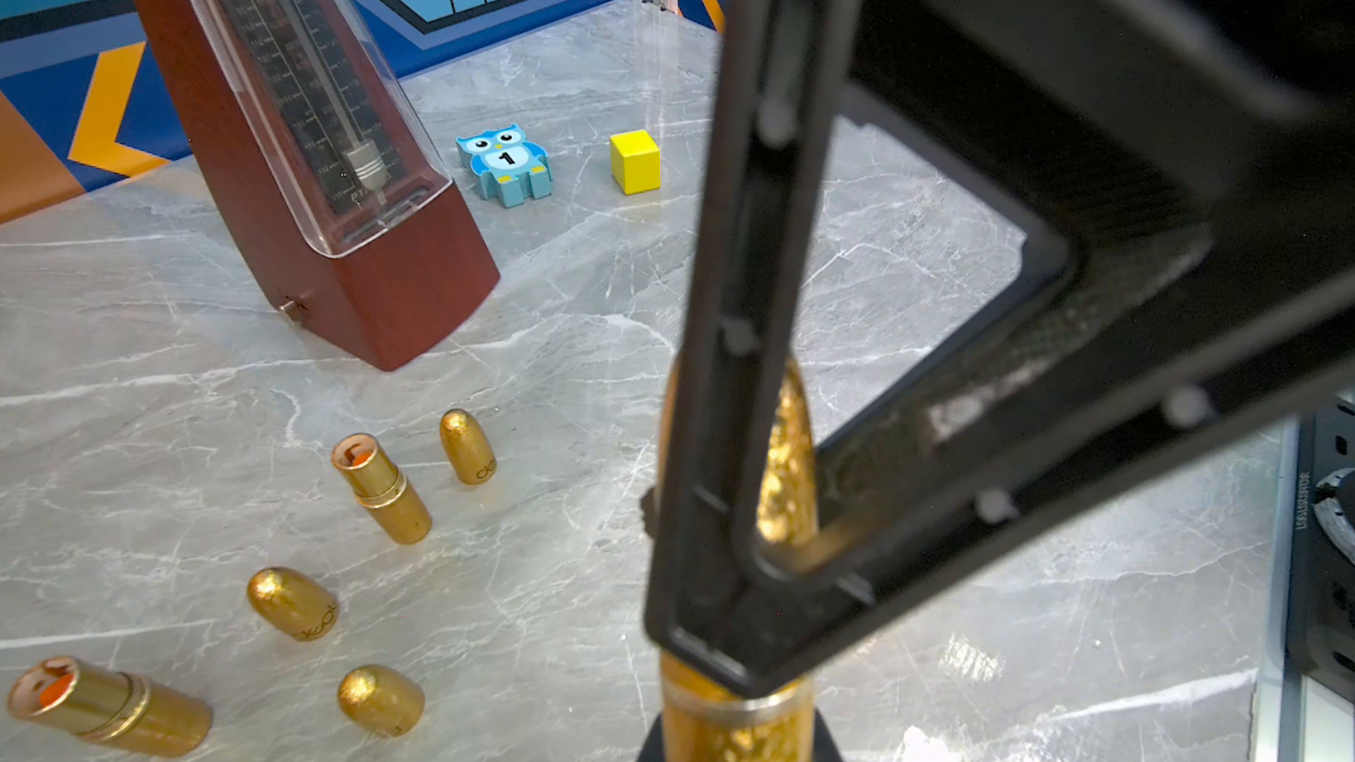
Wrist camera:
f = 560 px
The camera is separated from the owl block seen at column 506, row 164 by 0.400 m.
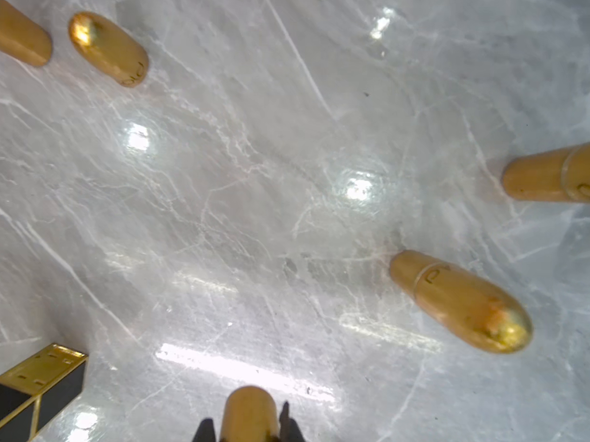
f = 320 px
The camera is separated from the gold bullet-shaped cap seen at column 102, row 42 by 0.125 m.
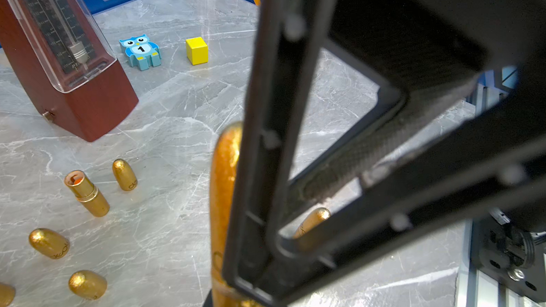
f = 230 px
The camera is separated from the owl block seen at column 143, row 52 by 0.387 m.
